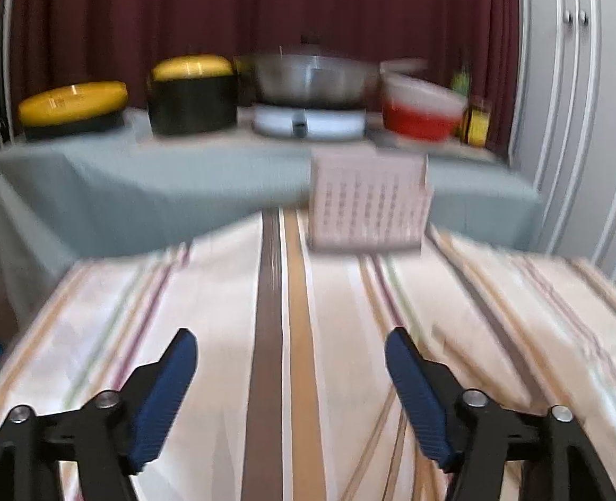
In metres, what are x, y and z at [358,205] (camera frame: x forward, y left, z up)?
(0.449, -0.071, 0.063)

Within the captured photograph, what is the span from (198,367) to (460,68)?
0.890 m

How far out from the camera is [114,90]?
63.3cm

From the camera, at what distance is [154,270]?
0.427 m

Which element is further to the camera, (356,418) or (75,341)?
(75,341)

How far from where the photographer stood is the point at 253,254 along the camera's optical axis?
489 millimetres

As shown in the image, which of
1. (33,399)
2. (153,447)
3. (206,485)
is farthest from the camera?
(33,399)

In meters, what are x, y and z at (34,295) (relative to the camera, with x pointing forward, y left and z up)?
(0.549, 0.622, -0.104)

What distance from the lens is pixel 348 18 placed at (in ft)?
2.823

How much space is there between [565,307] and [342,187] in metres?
0.415

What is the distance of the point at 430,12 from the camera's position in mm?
851

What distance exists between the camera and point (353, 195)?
0.444 meters

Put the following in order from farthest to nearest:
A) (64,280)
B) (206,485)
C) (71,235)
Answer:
(71,235), (64,280), (206,485)

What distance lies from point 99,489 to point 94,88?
95.3 cm

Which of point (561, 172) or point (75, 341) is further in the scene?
point (561, 172)

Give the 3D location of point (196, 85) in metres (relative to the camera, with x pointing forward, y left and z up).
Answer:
(0.578, 0.223, 0.337)

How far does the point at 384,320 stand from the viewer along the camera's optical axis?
377mm

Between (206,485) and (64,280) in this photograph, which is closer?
(206,485)

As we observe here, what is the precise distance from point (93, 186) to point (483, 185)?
2.622 ft

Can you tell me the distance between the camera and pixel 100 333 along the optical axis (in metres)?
0.311

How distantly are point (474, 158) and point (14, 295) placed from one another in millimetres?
1138

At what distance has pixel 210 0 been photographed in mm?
778

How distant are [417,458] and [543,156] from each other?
3.415 feet
